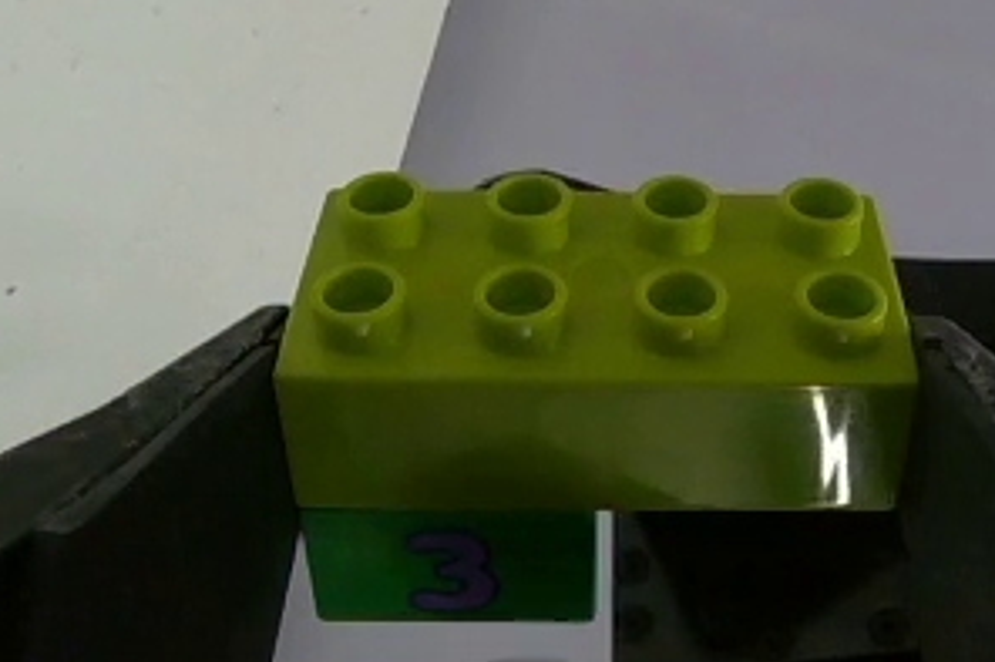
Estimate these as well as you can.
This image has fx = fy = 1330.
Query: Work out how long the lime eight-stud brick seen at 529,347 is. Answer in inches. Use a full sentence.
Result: A ruler laid along the lime eight-stud brick seen at 529,347 would read about 2.4 in.
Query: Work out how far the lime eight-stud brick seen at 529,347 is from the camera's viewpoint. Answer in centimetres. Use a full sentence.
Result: The lime eight-stud brick seen at 529,347 is at a depth of 12.7 cm.
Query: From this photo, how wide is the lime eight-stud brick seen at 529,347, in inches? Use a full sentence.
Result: The breadth of the lime eight-stud brick seen at 529,347 is about 1.3 in.
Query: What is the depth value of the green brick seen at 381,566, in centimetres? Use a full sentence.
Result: The green brick seen at 381,566 has a depth from the camera of 13.8 cm.
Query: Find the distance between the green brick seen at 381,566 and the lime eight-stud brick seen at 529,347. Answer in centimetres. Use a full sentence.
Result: Taking depth into account, the green brick seen at 381,566 and the lime eight-stud brick seen at 529,347 are 3.2 cm apart.
